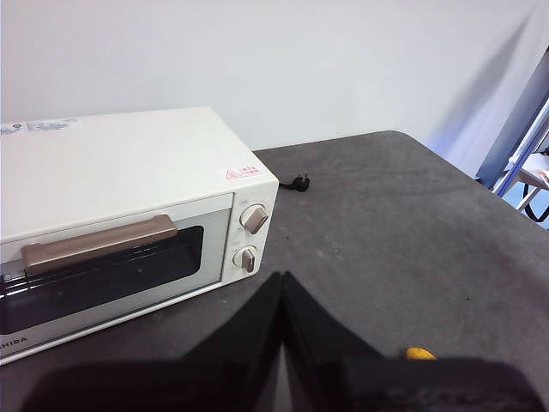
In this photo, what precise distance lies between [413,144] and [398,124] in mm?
90

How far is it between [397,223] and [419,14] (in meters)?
0.52

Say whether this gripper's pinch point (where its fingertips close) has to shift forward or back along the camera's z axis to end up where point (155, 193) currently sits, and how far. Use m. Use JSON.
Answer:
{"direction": "forward", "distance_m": 0.295}

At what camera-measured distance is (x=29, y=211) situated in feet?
1.20

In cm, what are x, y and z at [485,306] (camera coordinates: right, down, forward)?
(34.9, 17.2, 66.8)

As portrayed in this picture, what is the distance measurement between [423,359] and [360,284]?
2.028 ft

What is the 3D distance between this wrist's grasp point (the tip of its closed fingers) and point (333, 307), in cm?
50.5

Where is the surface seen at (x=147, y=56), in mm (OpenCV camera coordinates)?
(-228, -257, 670)

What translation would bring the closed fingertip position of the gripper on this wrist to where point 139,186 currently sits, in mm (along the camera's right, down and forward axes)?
(-155, -51, 300)

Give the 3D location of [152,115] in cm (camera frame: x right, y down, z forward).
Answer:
(-18.2, -12.9, 55.2)

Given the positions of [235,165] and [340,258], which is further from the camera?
[340,258]

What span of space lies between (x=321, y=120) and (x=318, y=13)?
26.3cm

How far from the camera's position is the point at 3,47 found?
0.56 m

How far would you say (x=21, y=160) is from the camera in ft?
1.39

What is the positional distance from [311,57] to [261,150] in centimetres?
23.7

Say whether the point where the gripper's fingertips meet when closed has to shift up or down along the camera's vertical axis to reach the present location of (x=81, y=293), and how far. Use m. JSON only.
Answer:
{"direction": "down", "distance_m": 0.067}

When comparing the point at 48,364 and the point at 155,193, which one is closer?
the point at 155,193

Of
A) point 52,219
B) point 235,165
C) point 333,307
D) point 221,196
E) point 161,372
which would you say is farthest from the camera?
point 333,307

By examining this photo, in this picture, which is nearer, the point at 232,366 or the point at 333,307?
the point at 232,366

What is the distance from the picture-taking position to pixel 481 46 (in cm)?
114.5

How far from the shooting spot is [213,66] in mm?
743

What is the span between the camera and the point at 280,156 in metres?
0.93

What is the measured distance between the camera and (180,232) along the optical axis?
45.4cm

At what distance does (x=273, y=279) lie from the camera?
0.13 meters

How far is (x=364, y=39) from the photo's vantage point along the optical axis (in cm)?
89.6

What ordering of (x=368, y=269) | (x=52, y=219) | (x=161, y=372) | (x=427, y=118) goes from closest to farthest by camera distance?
(x=161, y=372) → (x=52, y=219) → (x=368, y=269) → (x=427, y=118)

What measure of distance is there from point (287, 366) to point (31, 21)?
64.6 centimetres
